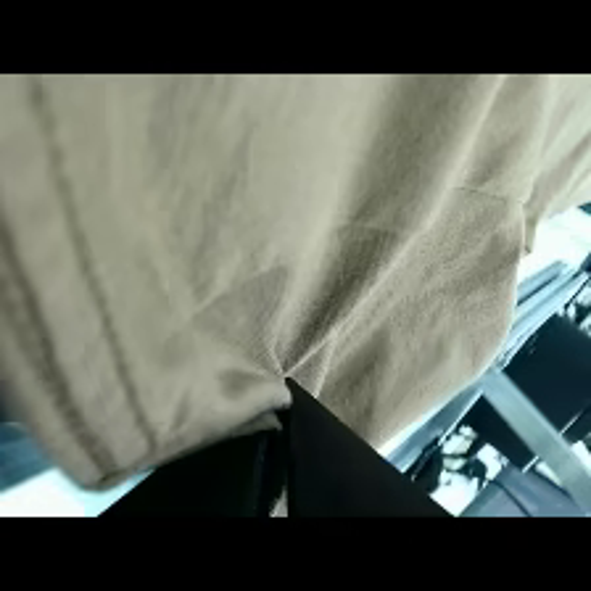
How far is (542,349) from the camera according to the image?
54.6 cm

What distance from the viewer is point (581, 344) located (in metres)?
0.538

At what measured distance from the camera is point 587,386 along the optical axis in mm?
527
